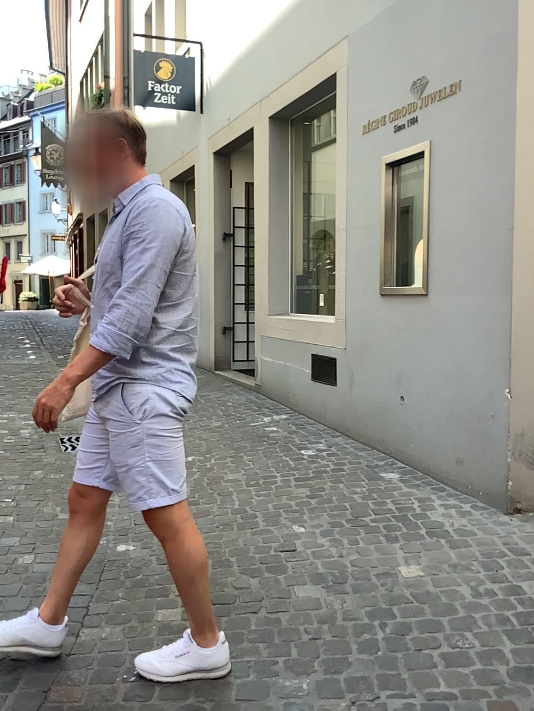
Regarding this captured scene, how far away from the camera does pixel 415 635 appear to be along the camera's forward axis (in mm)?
2473

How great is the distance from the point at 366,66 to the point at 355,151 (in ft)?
1.72

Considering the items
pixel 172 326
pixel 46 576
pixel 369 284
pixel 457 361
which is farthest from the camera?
pixel 369 284

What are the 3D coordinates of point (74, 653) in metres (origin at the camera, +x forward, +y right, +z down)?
(2.43, -0.61, 0.95)

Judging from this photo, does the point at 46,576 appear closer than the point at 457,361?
Yes

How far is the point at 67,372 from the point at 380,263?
2984mm

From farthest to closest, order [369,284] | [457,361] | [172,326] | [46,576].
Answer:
[369,284]
[457,361]
[46,576]
[172,326]

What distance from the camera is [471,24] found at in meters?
3.63

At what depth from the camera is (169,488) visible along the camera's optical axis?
7.14 feet

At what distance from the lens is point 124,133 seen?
215 centimetres

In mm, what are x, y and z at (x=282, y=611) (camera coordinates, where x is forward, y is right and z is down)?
(2666, 53, 902)

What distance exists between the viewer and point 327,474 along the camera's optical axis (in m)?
4.27

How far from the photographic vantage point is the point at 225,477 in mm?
4295

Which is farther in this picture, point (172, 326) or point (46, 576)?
point (46, 576)

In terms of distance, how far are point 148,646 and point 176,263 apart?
49.7 inches

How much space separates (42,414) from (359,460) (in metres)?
2.79

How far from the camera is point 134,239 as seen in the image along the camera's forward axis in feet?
6.71

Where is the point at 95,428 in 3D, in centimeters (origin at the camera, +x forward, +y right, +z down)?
(236, -54, 23)

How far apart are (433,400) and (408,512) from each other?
77 centimetres

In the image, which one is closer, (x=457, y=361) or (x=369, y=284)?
(x=457, y=361)

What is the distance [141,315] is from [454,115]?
8.07ft

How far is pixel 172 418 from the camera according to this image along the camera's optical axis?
7.10 ft

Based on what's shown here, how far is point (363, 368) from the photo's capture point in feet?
15.9
